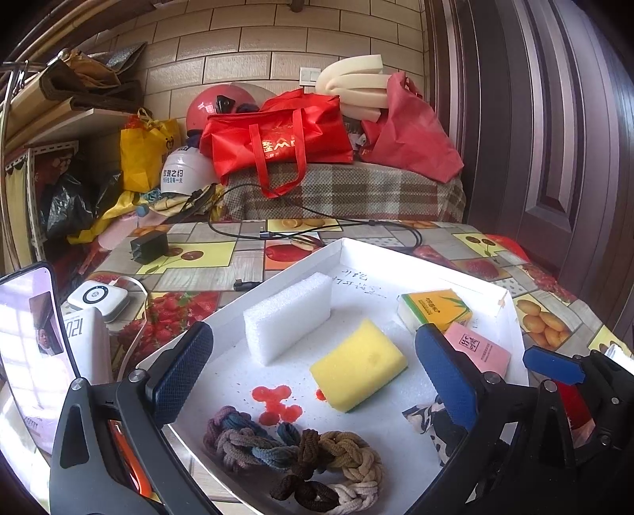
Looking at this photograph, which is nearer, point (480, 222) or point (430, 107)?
point (430, 107)

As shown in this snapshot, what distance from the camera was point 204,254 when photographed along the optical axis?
0.382 m

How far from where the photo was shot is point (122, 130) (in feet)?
1.584

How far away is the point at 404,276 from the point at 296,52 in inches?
37.59

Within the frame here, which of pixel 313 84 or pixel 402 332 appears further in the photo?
pixel 313 84

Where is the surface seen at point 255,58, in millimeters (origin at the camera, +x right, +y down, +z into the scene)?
(-227, -790, 695)

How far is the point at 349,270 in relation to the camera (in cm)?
33.6

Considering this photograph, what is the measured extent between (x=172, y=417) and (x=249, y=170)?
0.600m

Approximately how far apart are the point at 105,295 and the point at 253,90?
0.758m

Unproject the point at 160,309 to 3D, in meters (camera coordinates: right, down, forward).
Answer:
(-0.178, 0.059, 0.241)

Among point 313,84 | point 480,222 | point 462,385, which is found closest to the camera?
point 462,385

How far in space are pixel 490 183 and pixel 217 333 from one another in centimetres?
89.3

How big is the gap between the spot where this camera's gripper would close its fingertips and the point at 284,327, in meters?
0.066

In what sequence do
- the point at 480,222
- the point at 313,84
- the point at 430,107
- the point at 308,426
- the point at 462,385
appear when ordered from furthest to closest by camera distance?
the point at 313,84
the point at 480,222
the point at 430,107
the point at 308,426
the point at 462,385

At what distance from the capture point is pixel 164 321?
0.227 m

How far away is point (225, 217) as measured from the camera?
63.0cm

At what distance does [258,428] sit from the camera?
0.121 m

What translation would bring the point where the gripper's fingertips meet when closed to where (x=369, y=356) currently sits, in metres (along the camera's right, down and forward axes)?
(0.037, 0.028, 0.017)

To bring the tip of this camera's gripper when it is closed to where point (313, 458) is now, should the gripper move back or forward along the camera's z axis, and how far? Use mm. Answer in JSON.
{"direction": "back", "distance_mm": 34}

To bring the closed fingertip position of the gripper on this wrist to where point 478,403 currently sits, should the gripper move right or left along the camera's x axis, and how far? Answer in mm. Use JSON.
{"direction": "right", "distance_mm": 52}

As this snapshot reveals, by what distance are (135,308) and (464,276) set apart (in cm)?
40.3

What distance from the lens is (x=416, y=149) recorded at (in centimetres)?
58.9

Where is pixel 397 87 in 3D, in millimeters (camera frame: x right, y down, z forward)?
(234, -478, 527)

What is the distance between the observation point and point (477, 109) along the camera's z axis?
0.556 metres

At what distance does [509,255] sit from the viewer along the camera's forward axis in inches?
16.34

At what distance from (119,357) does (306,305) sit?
0.635 ft
